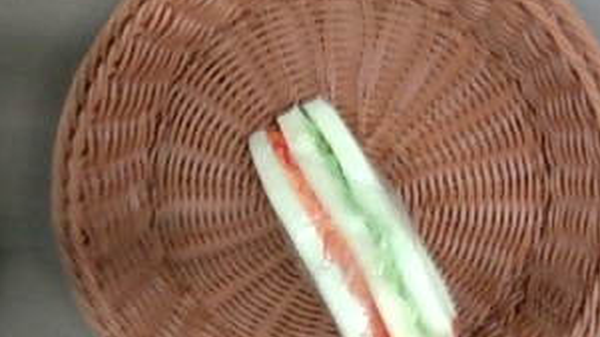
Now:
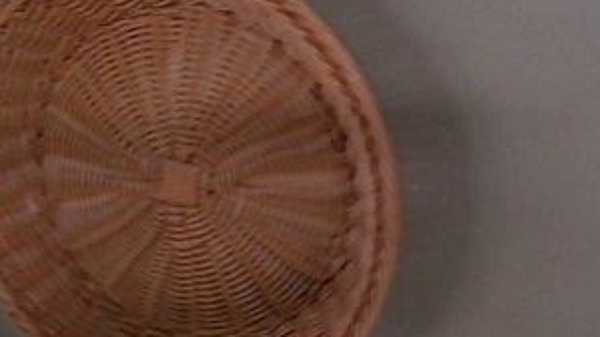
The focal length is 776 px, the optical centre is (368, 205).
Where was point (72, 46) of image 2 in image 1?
[233, 18]
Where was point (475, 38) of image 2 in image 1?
out of view
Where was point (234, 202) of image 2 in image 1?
hidden
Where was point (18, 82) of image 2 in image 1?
[164, 53]
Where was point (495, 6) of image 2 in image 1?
out of view
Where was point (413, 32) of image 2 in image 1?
out of view
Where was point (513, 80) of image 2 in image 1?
out of view
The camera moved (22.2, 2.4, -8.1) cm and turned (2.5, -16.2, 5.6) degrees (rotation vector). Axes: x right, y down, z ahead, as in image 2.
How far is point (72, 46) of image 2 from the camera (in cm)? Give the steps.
In image 1: (233, 18)
Lens distortion: small
Without the rotation = (233, 18) rotated by (-2.5, 16.2, -5.6) degrees = (438, 59)
Disparity in x = 438 - 72 = 366 px
Pixels from centre = 438 - 368 = 70 px
Depth = (focal length · move right - pixels from centre · move ahead) / disparity = (776 · 22.2 - 70 · (-8.1)) / 366 = (17227.2 - (-567)) / 366 = 17794.2 / 366 = 48.6 cm
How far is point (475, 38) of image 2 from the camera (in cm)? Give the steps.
In image 1: out of view, so can't triangulate
Estimated depth ≈ 43.7 cm
